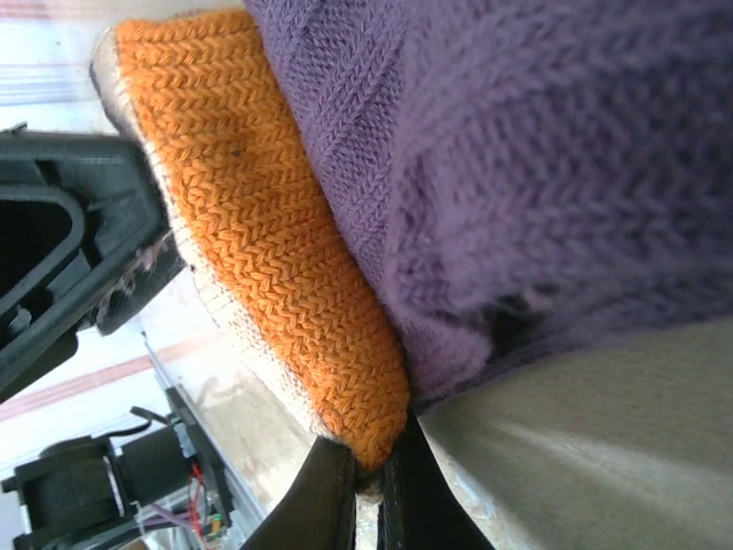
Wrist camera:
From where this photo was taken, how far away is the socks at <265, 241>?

Seen from the camera, the socks at <265, 241> lie at a depth of 77 millimetres.

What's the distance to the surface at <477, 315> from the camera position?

The camera's distance to the surface at <477, 315> comes out to 65 millimetres.

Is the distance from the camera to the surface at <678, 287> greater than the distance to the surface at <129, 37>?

No

